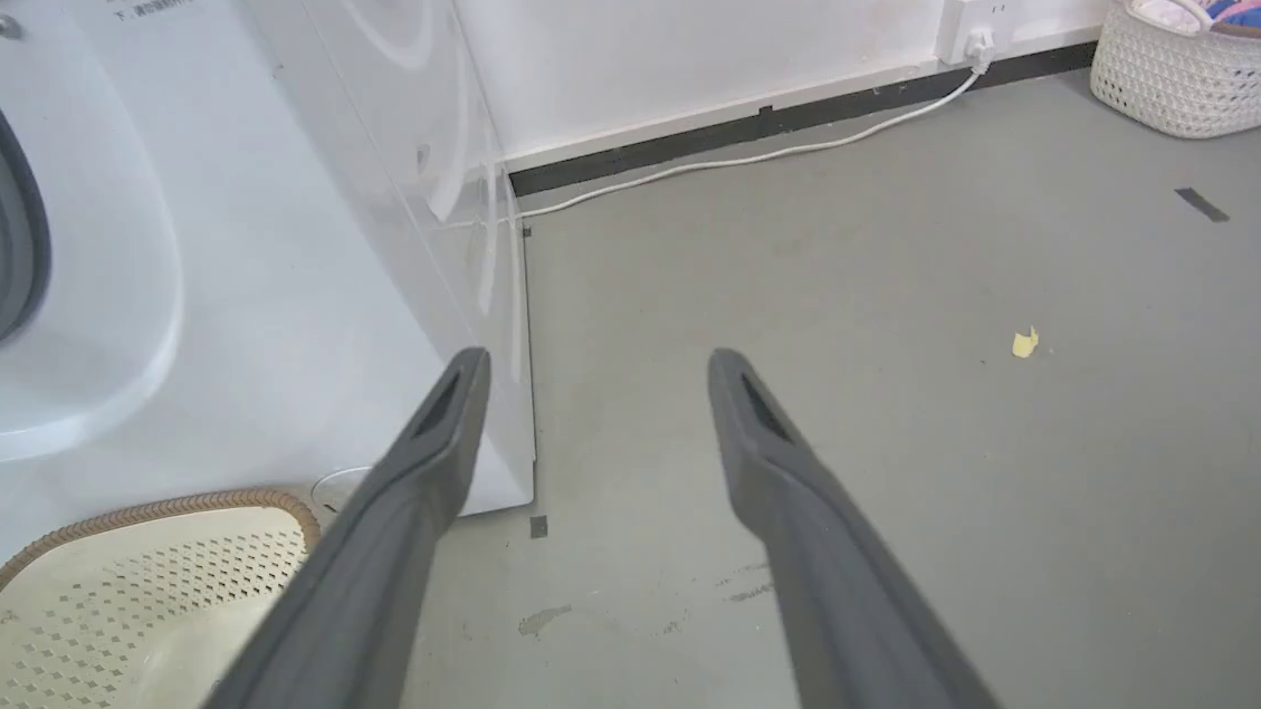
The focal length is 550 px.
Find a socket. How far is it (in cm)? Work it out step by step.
Location: (977, 9)
Edge pixels: (939, 24), (1019, 24)
Span in pixels = 1019 - 939 = 80 px
True span ≈ 11.2 cm
Distance from the camera = focal length * true span / span in pixels = 550 * 11.2 / 80 = 77.0 cm
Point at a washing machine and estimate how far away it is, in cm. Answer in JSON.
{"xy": [208, 217], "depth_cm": 24.8}
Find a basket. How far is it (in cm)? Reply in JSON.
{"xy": [240, 539], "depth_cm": 43.9}
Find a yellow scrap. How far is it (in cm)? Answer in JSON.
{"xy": [1025, 342], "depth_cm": 53.5}
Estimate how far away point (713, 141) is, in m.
0.822
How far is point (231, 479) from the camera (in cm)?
40.7
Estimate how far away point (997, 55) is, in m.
0.764
